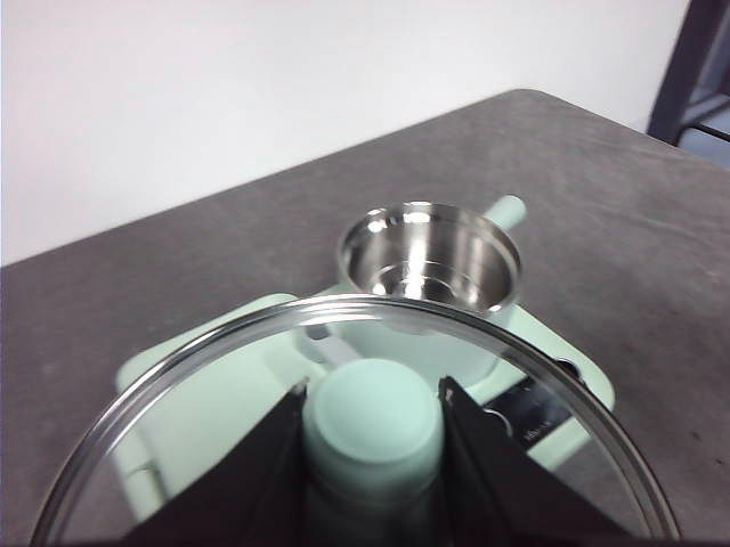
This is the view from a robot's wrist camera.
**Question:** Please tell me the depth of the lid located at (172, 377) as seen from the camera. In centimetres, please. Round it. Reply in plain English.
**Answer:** The lid located at (172, 377) is at a depth of 16 cm.

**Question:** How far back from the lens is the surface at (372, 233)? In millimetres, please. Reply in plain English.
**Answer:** The depth of the surface at (372, 233) is 465 mm.

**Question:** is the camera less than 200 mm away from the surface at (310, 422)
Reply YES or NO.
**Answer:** YES

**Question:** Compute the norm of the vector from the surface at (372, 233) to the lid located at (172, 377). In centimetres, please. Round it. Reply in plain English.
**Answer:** Measured point to point, the surface at (372, 233) and the lid located at (172, 377) are 32 cm apart.

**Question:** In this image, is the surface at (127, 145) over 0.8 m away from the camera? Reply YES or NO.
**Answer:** NO

